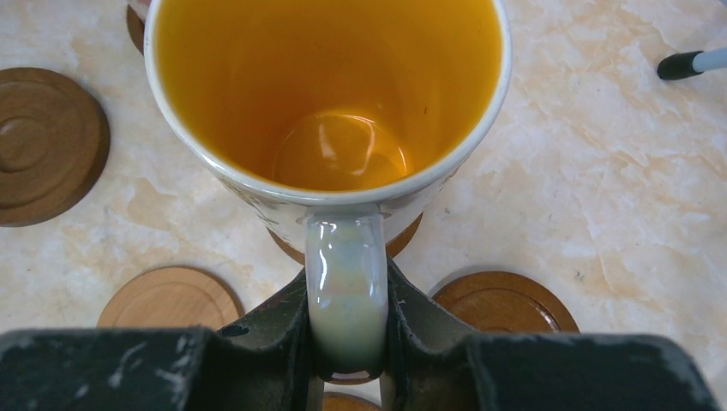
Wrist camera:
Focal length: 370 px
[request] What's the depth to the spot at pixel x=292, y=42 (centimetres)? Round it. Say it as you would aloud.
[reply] Thirteen centimetres
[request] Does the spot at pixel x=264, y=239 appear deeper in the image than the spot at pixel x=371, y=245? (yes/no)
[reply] Yes
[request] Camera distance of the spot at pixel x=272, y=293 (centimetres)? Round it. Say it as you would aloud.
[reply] Twenty-four centimetres
